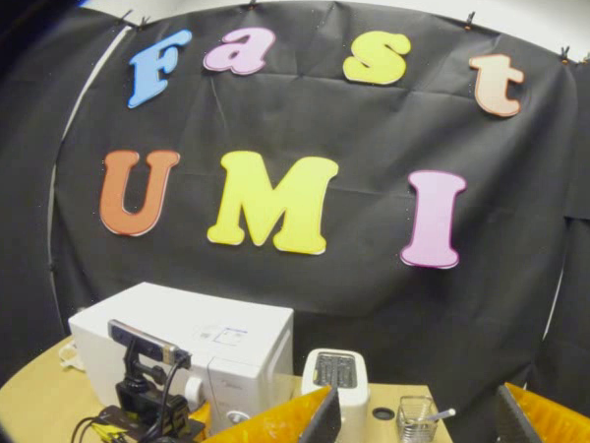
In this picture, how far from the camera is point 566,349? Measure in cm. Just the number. 59.6
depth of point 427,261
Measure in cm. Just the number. 82.7
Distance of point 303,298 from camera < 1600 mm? Yes
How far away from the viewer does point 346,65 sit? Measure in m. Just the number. 0.918
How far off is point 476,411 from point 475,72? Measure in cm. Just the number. 136.3
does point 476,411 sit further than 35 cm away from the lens Yes
